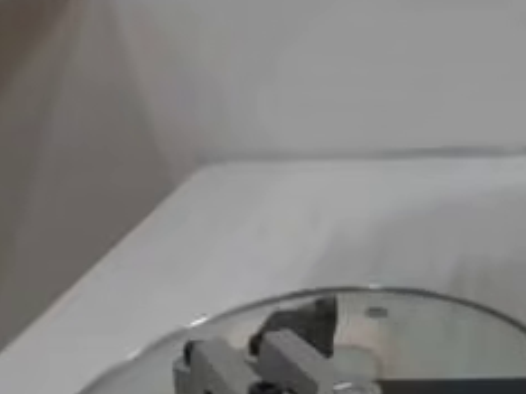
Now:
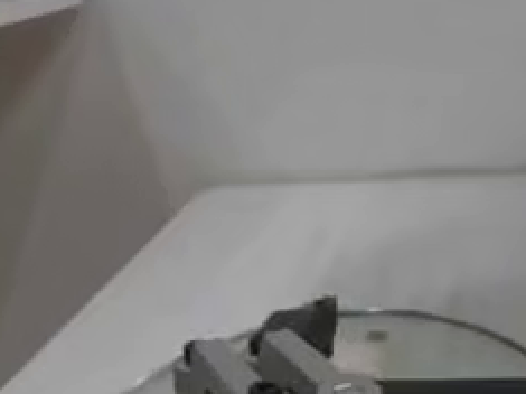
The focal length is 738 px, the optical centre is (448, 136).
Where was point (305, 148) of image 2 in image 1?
[307, 125]
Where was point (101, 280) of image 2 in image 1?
[100, 256]
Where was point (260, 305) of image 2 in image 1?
[258, 281]
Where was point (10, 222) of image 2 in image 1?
[8, 196]
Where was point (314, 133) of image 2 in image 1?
[316, 110]
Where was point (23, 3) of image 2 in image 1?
out of view
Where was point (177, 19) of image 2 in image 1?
out of view
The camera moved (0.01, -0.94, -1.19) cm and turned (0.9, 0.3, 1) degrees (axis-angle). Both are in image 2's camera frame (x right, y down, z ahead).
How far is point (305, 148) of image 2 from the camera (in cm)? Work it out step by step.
Same point in image 1: (307, 125)
Lens distortion: small
With the camera's turn undone = (307, 125) rotated by (-0.9, -0.3, -1) degrees = (303, 139)
Disparity in y = 139 - 148 = -9 px, too small to triangulate
Depth ≈ 74.0 cm
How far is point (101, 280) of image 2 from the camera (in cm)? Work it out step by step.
Same point in image 1: (100, 256)
Lens distortion: small
With the camera's turn undone = (100, 256) rotated by (-0.9, -0.3, -1) degrees = (97, 274)
Disparity in y = 274 - 280 = -6 px, too small to triangulate
Depth ≈ 80.3 cm
